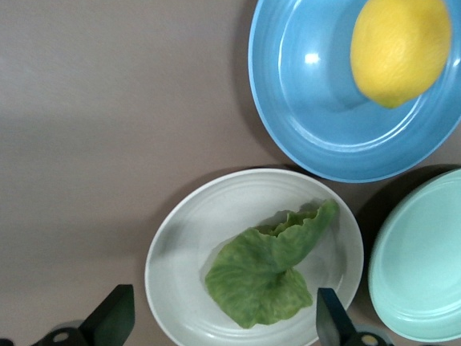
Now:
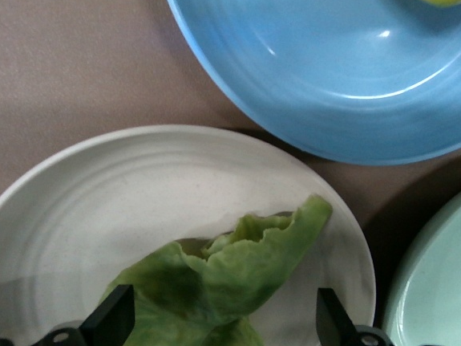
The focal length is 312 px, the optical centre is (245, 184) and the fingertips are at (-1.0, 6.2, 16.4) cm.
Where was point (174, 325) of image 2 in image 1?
[250, 276]
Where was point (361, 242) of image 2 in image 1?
[354, 224]
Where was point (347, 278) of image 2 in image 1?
[347, 244]
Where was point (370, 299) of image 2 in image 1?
[360, 256]
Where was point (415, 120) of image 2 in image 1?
[379, 157]
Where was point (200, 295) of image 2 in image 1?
[267, 257]
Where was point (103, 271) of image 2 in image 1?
[210, 246]
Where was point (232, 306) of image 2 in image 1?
[288, 260]
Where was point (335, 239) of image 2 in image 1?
[340, 222]
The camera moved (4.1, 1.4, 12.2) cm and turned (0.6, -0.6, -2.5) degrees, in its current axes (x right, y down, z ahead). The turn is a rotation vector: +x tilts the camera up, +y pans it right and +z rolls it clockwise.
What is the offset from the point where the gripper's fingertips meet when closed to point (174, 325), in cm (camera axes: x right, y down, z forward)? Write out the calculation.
Same point in image 1: (250, 276)
Lens distortion: small
With the camera's turn undone = (250, 276) rotated by (-0.6, 0.6, 2.5) degrees = (249, 280)
Shift in x = 249 − 174 = 75 px
Pixels from centre = 249 − 245 = 4 px
Depth = (focal length × move right − pixels from centre × move ahead) / shift = (312 × 4.1 − 4 × 12.2) / 75 = (1279.2 − 48.8) / 75 = 1230.4 / 75 = 16.4 cm
Right of the camera = (x − centre x) × depth / focal length = (174 − 245) × 16.4 / 312 = -3.7 cm
Down from the camera = (y − centre y) × depth / focal length = (325 − 184) × 16.4 / 312 = 7.4 cm
From the fingertips = (right, down, depth) − fingertips = (-3.7, 7.4, 16.4) − (-1.0, 6.2, 16.4) = (-2.7, 1.2, 0.0) cm
Between the fingers? maybe
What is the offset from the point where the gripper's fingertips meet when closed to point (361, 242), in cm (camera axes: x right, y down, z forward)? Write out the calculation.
Same point in image 1: (354, 224)
Lens distortion: small, but the shift is too small to rely on once the turn is undone
Depth by eye ≈ 14.4 cm
Right of the camera = (x − centre x) × depth / focal length = (361 − 245) × 14.4 / 312 = 5.4 cm
Down from the camera = (y − centre y) × depth / focal length = (242 − 184) × 14.4 / 312 = 2.7 cm
From the fingertips = (right, down, depth) − fingertips = (5.4, 2.7, 14.4) − (-1.0, 6.2, 16.4) = (6.4, -3.5, -2.0) cm
Between the fingers? no
